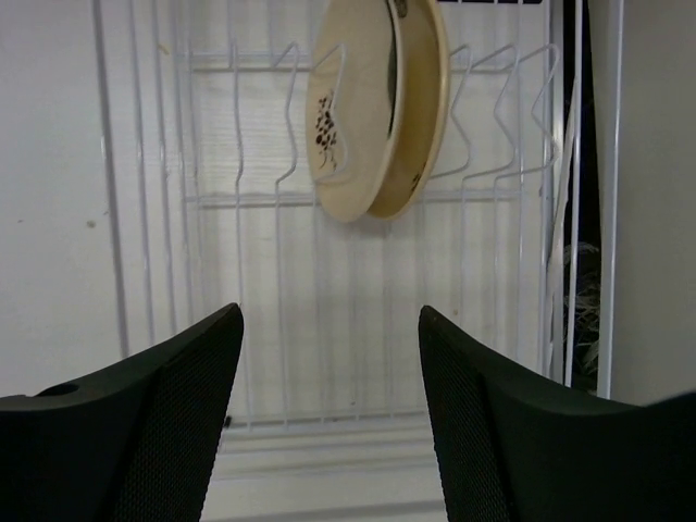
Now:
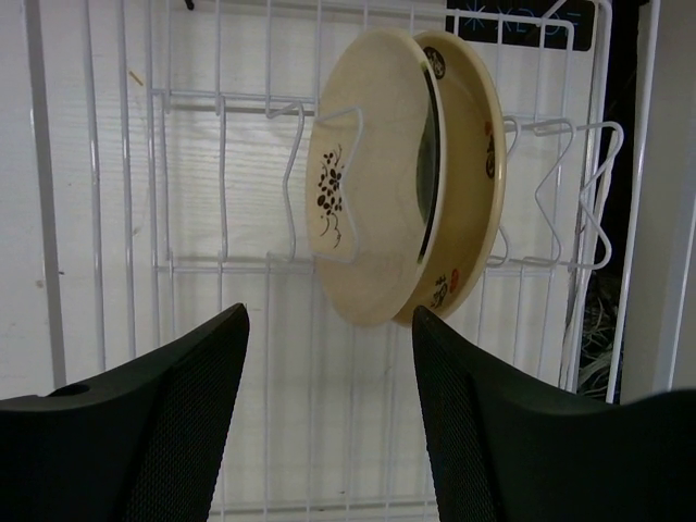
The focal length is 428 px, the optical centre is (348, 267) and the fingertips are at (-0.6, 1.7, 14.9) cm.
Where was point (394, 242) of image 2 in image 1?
[376, 153]
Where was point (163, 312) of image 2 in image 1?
[192, 242]
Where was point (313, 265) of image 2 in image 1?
[315, 196]
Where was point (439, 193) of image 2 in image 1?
[397, 96]
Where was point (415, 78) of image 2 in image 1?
[382, 15]
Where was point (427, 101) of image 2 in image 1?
[390, 31]
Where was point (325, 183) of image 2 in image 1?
[321, 124]
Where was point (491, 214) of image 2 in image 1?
[440, 104]
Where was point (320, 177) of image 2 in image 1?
[317, 120]
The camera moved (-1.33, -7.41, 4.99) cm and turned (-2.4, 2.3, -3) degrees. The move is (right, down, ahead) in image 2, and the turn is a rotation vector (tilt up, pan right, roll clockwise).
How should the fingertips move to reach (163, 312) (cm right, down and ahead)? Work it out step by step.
Same point in image 1: (192, 242)
Lens distortion: small
With the camera's turn undone = (192, 242) rotated by (2.4, -2.3, 3) degrees = (174, 215)
Disparity in y = 215 - 312 = -97 px
Pixels from centre = 215 - 267 = -52 px
Depth = (focal length · move down - pixels from centre · move ahead) / disparity = (428 · (-7.41) - (-52) · 4.99) / (-97) = (-3171.48 - (-259.48)) / (-97) = -2912 / (-97) = 30.0 cm
Right of the camera = (x - centre x) · depth / focal length = (163 - 348) · 30.0 / 428 = -13.0 cm
Down from the camera = (y - centre y) · depth / focal length = (312 - 267) · 30.0 / 428 = 3.2 cm
Offset = (right, down, depth) - fingertips = (-13.0, 3.2, 30.0) - (-0.6, 1.7, 14.9) = (-12.4, 1.5, 15.1) cm
Is that point where the fingertips would close? no
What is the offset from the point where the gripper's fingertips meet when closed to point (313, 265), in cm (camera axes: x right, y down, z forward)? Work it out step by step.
Same point in image 1: (315, 196)
Lens distortion: small
With the camera's turn undone = (315, 196) rotated by (2.4, -2.3, 3) degrees = (302, 175)
Disparity in y = 175 - 265 = -90 px
Pixels from centre = 175 - 267 = -92 px
Depth = (focal length · move down - pixels from centre · move ahead) / disparity = (428 · (-7.41) - (-92) · 4.99) / (-90) = (-3171.48 - (-459.08)) / (-90) = -2712.4 / (-90) = 30.1 cm
Right of the camera = (x - centre x) · depth / focal length = (313 - 348) · 30.1 / 428 = -2.5 cm
Down from the camera = (y - centre y) · depth / focal length = (265 - 267) · 30.1 / 428 = -0.1 cm
Offset = (right, down, depth) - fingertips = (-2.5, -0.1, 30.1) - (-0.6, 1.7, 14.9) = (-1.9, -1.8, 15.2) cm
Is that point where the fingertips would close? no
